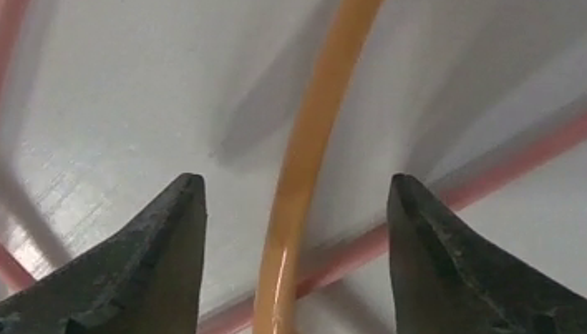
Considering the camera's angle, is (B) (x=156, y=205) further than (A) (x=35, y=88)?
No

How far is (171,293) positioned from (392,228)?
2.07 inches

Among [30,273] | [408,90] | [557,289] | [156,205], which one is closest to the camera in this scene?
[557,289]

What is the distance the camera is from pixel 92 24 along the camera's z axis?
0.15 m

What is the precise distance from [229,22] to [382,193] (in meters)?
0.05

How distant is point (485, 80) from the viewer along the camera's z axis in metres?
0.14

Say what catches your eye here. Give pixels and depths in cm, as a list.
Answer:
- orange bar (314,130): 14.3 cm

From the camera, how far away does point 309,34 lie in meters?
0.14

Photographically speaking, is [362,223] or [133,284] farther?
[362,223]

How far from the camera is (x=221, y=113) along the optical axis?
0.500 ft

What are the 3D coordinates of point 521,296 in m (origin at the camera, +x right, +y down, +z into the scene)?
(0.027, 0.015, 0.086)

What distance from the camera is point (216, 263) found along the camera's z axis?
0.554 feet

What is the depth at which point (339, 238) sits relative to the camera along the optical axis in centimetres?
16.1

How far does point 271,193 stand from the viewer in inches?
6.25

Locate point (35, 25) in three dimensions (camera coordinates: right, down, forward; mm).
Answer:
(-55, -30, 150)

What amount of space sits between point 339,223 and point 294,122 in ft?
0.09

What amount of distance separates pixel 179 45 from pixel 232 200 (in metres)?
0.04

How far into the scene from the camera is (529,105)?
0.14 metres
